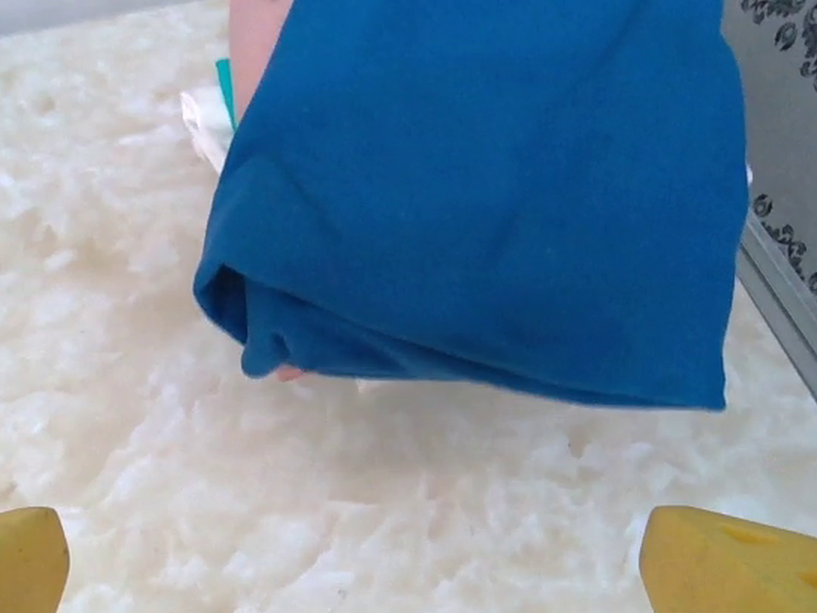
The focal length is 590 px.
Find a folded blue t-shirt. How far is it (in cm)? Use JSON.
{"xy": [501, 174], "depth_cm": 22.9}
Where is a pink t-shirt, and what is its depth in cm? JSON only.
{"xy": [264, 17], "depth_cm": 30.1}
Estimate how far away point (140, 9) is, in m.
0.449
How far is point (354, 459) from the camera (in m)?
0.273
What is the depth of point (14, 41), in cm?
42.8
